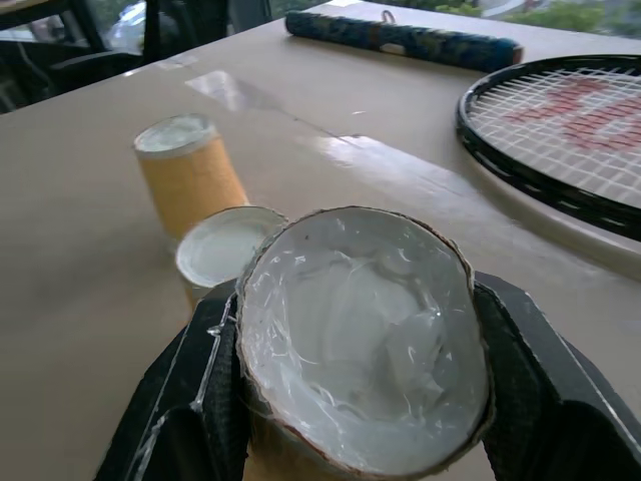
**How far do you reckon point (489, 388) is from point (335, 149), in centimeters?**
~33.0 cm.

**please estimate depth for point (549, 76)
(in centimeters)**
~40.3 cm.

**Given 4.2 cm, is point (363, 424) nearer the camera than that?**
Nope.

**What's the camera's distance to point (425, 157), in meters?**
~0.347 m.

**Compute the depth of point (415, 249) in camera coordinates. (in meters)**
~0.088 m.

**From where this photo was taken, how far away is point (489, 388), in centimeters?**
~6.9 cm.

